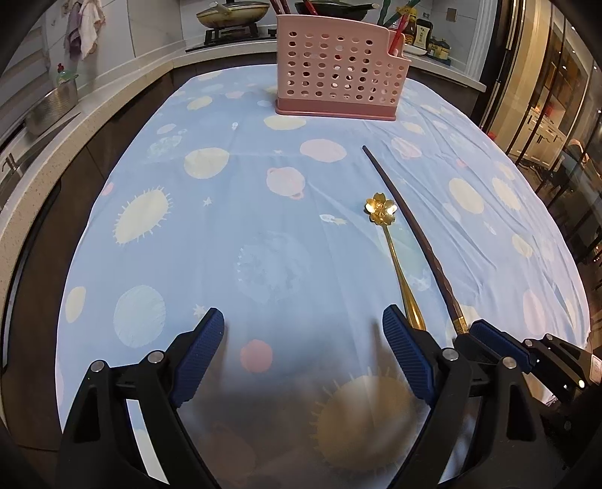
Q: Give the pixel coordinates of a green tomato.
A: Not in view.
